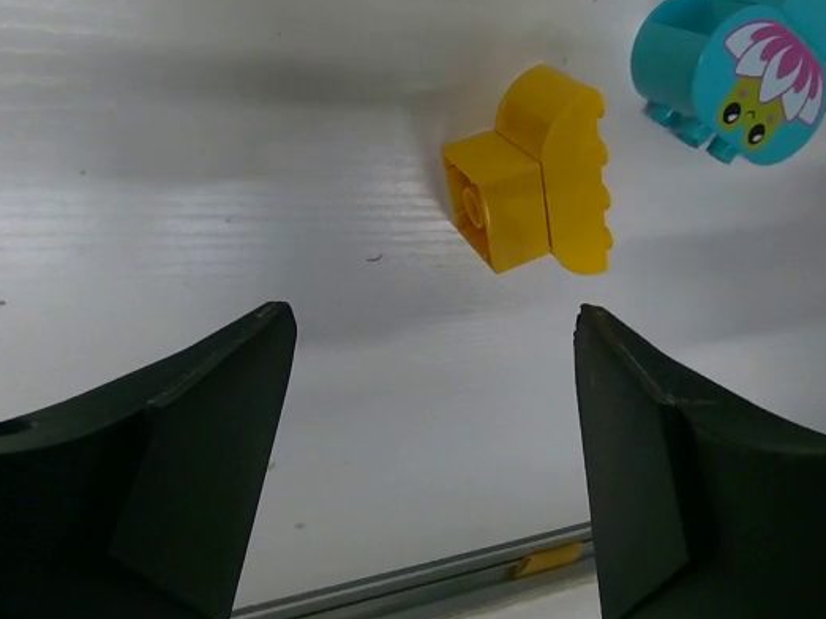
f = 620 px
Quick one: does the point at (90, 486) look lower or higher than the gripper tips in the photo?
The point at (90, 486) is lower in the photo.

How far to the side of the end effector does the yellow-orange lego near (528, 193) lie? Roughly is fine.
About 3 centimetres to the right, I think.

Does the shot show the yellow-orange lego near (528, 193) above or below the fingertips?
In the shot, the yellow-orange lego near (528, 193) is above the fingertips.

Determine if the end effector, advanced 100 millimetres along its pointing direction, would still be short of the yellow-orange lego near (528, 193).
No.

